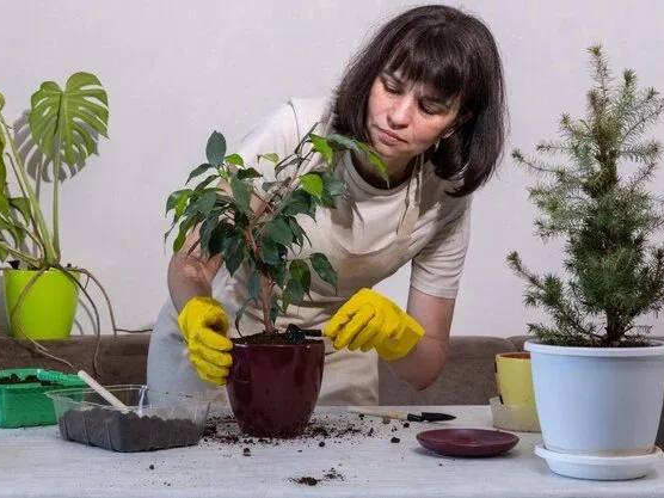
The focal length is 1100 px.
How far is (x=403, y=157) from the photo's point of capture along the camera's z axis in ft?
5.58

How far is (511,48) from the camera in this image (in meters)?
2.76

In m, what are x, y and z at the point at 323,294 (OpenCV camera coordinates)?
(-0.02, 0.08, 1.90)

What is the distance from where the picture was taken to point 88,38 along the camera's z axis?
8.70 feet

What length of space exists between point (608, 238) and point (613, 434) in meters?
0.22

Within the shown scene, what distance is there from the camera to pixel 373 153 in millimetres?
1464

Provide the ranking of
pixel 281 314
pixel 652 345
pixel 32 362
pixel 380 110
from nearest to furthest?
1. pixel 652 345
2. pixel 380 110
3. pixel 281 314
4. pixel 32 362

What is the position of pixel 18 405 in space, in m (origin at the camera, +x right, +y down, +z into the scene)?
(-0.42, 0.21, 1.47)

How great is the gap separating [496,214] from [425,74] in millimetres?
1231

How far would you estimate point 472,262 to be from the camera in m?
2.79

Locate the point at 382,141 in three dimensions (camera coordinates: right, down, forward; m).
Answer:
(0.07, -0.16, 1.61)

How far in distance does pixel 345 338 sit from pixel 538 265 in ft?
4.77

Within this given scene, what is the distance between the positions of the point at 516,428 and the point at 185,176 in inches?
55.6

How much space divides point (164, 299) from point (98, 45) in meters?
0.64

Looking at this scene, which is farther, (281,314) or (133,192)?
(133,192)

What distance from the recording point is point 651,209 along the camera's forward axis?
1245 mm

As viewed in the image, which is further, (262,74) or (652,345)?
(262,74)

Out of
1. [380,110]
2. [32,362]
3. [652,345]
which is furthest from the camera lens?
[32,362]

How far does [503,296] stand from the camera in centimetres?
280

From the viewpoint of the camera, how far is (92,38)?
8.70ft

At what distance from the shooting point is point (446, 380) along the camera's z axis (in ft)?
8.38

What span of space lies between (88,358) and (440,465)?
1406 millimetres

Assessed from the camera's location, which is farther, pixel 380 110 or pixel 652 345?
pixel 380 110
